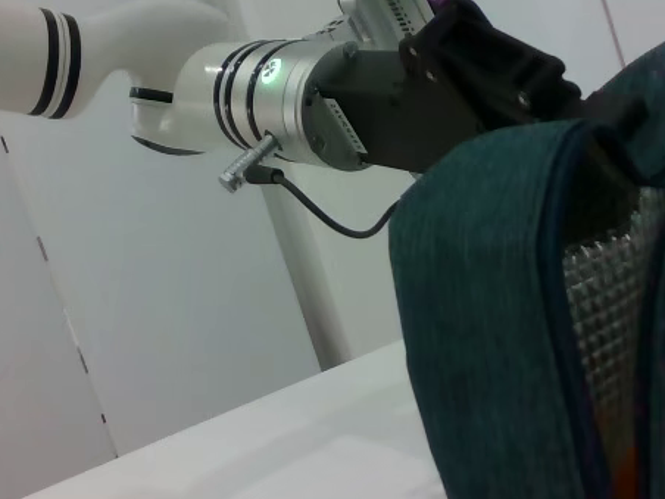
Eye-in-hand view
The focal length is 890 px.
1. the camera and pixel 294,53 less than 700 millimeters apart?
Yes.
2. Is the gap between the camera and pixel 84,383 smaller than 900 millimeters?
No.
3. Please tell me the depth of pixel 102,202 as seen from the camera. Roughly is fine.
About 1446 millimeters.
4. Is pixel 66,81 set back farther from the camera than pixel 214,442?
No.
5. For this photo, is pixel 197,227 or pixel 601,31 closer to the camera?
Pixel 601,31.
